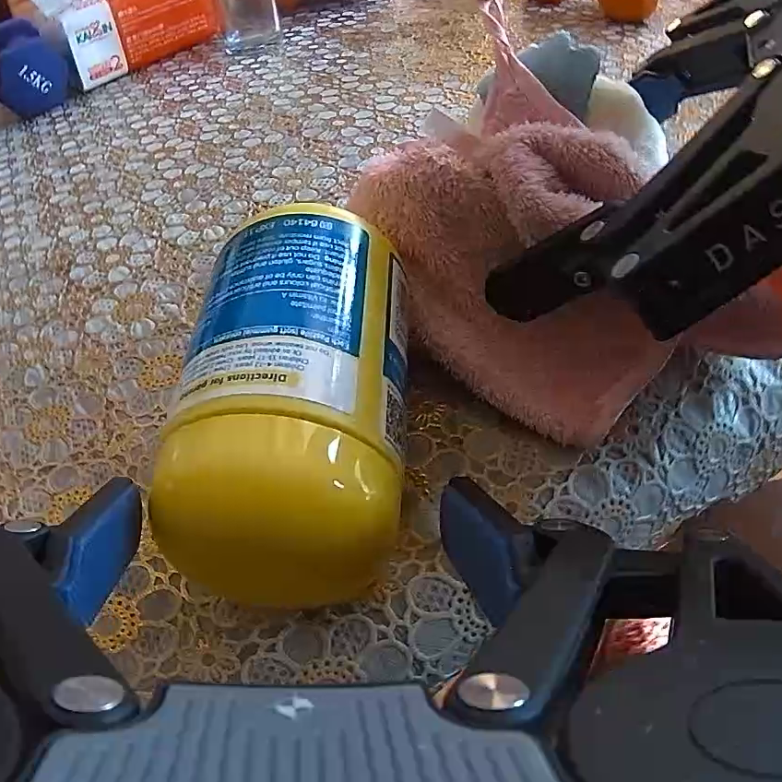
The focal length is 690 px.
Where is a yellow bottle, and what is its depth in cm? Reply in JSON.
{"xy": [291, 394], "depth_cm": 14.5}
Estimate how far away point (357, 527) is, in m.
0.135
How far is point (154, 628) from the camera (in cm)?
18.0
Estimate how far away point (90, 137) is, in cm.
44.9
